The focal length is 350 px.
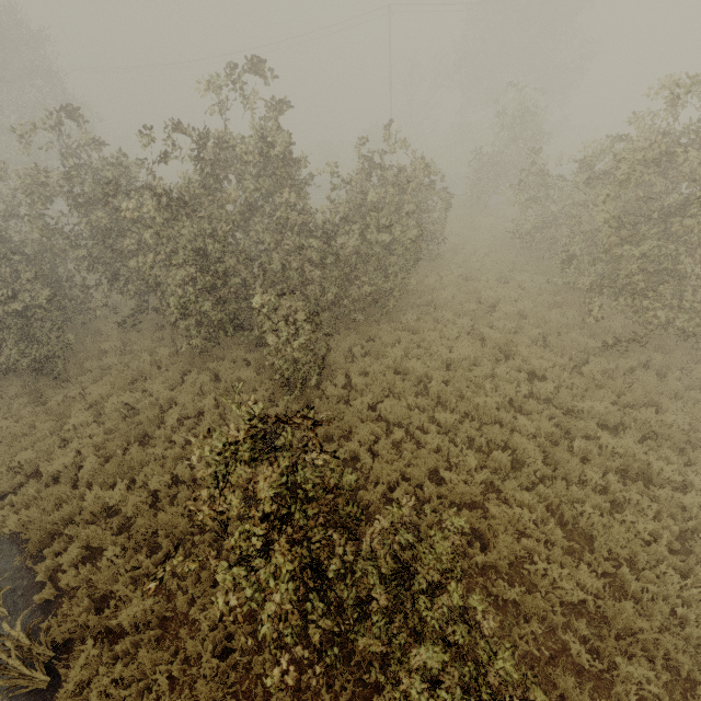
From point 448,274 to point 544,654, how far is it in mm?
12603

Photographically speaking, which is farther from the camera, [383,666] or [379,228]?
[379,228]

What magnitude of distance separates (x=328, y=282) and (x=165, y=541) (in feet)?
26.3

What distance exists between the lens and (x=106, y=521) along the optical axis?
7359 millimetres

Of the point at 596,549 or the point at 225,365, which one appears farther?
the point at 225,365

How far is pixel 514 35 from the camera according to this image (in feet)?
86.6

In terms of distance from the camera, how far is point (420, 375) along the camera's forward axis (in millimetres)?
10289

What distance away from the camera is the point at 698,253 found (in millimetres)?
8008

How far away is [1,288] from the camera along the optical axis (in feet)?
34.1

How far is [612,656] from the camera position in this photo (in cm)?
489

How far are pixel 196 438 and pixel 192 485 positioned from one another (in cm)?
130

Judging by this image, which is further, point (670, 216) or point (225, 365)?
point (225, 365)

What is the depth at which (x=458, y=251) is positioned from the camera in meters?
17.0

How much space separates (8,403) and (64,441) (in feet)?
12.4

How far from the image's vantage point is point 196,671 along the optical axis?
5.51 m

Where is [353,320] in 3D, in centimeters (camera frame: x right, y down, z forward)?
(10, -105, 1216)

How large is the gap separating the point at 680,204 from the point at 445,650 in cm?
991

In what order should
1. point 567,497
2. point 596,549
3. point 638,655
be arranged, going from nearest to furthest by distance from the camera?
point 638,655 < point 596,549 < point 567,497

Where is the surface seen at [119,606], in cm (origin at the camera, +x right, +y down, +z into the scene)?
(-408, 453, 620)

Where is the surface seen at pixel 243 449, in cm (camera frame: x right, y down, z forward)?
(-133, 124, 437)

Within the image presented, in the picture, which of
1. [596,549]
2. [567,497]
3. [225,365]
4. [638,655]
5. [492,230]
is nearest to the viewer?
[638,655]

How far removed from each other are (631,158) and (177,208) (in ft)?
35.3
